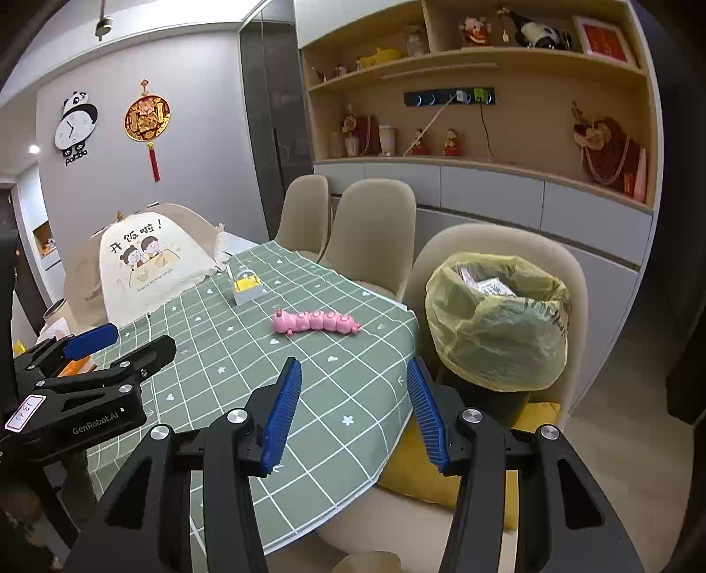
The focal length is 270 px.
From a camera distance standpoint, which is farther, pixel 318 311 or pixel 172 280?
pixel 172 280

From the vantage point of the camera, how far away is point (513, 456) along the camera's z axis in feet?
0.211

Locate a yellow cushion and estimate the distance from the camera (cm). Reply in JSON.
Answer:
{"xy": [411, 467], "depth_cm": 43.3}

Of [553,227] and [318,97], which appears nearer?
[553,227]

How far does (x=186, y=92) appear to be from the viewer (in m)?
1.344

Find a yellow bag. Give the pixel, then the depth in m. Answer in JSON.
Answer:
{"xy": [494, 326], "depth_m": 0.309}

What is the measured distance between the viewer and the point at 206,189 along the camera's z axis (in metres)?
1.828

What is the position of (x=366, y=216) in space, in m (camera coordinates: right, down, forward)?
(0.051, -0.334, 1.110)

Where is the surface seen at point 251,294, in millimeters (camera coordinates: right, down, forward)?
(-215, -4, 546)

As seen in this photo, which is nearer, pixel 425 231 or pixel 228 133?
pixel 425 231

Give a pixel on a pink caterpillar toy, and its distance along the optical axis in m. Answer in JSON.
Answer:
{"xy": [316, 324], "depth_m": 0.437}

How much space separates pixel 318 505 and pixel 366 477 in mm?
61

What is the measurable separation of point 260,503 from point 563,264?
593 mm

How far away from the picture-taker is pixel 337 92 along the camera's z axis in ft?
4.383

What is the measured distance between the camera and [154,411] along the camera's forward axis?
0.990 ft

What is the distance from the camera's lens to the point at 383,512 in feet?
1.404

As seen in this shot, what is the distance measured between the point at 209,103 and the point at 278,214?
1.150m

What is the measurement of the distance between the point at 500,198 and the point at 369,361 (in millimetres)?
810

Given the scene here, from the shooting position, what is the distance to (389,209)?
3.392 feet

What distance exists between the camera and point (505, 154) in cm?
94.9
